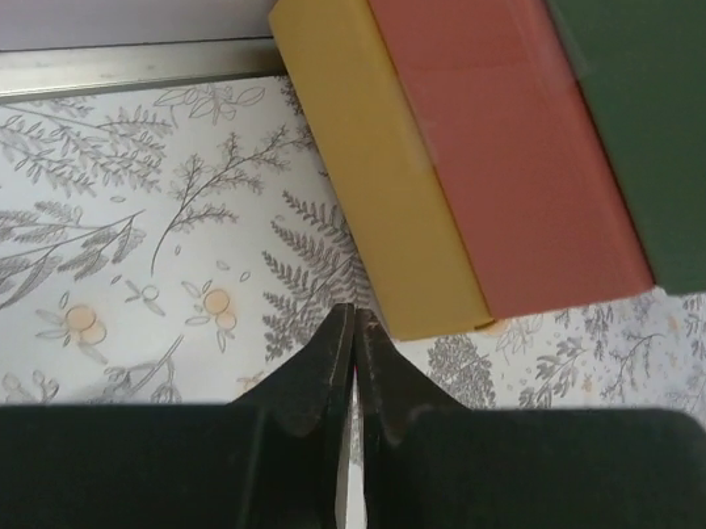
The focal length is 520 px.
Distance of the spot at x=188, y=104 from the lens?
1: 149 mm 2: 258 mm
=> 2: 258 mm
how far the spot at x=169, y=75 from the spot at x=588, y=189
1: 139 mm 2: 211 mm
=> 2: 211 mm
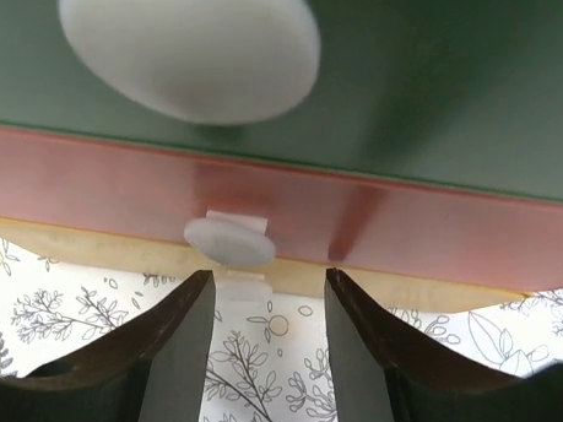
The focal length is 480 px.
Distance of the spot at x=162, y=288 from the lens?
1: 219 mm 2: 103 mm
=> 1: 219 mm
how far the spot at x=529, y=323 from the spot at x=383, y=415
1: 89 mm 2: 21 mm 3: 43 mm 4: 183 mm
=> 4: 183 mm
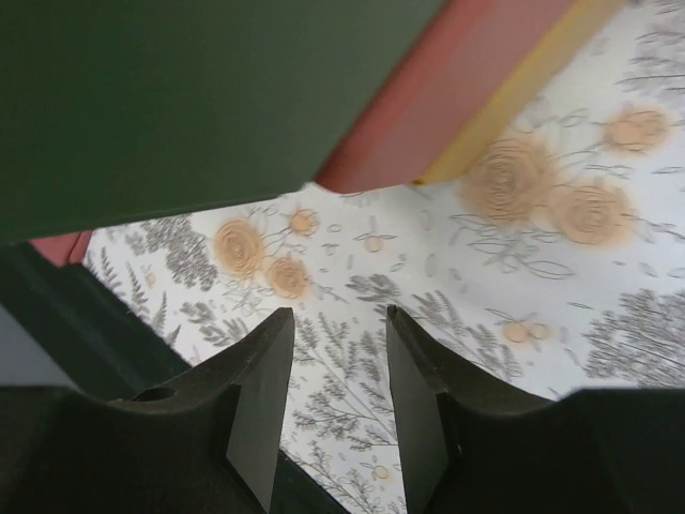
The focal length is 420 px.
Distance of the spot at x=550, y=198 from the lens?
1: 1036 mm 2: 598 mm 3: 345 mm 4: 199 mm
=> 4: 199 mm
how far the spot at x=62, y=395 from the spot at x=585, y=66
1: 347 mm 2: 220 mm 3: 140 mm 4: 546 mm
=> 2: 220 mm
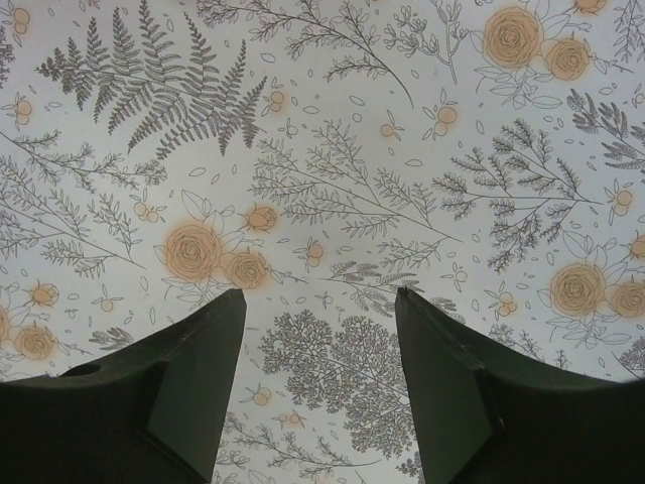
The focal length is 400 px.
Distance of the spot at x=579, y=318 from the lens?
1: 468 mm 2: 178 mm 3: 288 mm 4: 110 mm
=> 3: 288 mm
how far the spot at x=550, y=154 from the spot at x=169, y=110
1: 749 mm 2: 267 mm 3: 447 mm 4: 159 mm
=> 2: 267 mm
